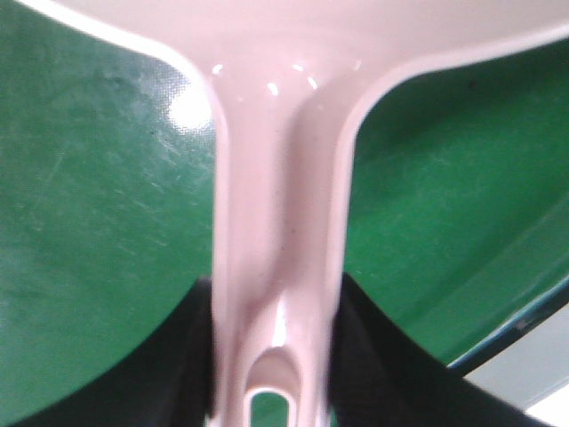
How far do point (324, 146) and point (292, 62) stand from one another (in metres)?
0.026

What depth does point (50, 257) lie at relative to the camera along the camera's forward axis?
237 millimetres

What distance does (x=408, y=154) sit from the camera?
18.2 centimetres

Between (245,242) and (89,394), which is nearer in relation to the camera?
(89,394)

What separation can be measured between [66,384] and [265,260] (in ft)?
0.869

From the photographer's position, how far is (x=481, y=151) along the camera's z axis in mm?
177

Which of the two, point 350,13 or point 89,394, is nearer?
point 89,394

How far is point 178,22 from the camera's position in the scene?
0.130 metres

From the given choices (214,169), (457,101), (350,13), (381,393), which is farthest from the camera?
(214,169)

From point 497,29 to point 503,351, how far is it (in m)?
0.156

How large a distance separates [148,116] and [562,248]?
189 mm

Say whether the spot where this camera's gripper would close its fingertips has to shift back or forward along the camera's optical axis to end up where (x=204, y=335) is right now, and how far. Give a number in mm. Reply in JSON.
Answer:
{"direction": "back", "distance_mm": 27}

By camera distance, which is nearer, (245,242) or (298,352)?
(298,352)

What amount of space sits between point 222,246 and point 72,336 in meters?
0.212

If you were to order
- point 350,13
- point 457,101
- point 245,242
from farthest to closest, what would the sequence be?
point 457,101 → point 350,13 → point 245,242

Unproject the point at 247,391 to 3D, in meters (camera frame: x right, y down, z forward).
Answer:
(-0.005, 0.042, 0.093)

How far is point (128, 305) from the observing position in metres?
0.248

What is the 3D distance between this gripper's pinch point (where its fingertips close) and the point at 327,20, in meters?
0.081

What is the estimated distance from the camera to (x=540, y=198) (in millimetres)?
183

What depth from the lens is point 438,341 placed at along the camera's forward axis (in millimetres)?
234

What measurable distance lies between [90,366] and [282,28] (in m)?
0.257

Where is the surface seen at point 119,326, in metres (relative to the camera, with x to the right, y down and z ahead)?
(-0.090, 0.078, 0.260)

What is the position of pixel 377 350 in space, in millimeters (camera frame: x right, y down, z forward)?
(19, 28, 79)

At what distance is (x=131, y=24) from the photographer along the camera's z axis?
146 mm

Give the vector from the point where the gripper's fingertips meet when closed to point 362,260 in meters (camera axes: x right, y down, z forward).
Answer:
(0.043, 0.002, 0.093)

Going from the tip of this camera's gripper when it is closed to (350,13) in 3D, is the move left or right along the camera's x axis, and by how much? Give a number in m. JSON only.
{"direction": "right", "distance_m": 0.022}

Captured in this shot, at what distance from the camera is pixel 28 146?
198 millimetres
